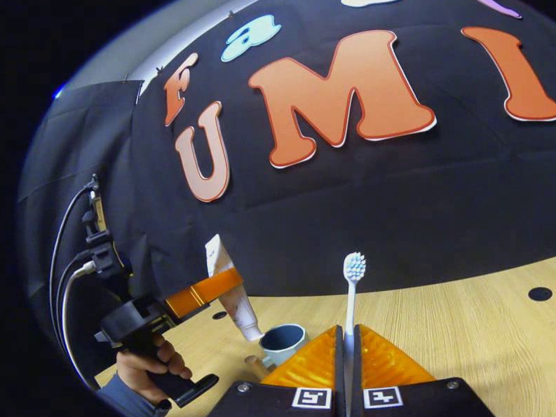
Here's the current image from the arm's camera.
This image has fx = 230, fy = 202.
Could you tell me how far apart the grey-blue cup near (x=283, y=340) and the point at (x=322, y=358) really are? In centimetres, please. -> Estimated: 26.2 cm.
Depth of the wooden desktop near (x=489, y=350) from the viewer? In centimetres, please. -> 13.8 cm from the camera.
Tell me whether the grey-blue cup near (x=283, y=340) is closer to the camera than the point at (x=216, y=359). -> Yep
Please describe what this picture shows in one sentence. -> A fisheye view from a gripper shows a white toothbrush held upright between its orange fingers over a wooden table, while a person's hand operates another gripper holding a white tube near a cup, in front of a black backdrop with large decorative letters.
Give the depth of the point at (x=388, y=220) relative to the camera. In centimetres, please. -> It's roughly 41.1 cm from the lens.
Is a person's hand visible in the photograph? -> Yes, a person's hand is visible.
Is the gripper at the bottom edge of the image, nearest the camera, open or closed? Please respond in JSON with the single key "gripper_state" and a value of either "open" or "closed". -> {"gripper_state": "closed"}
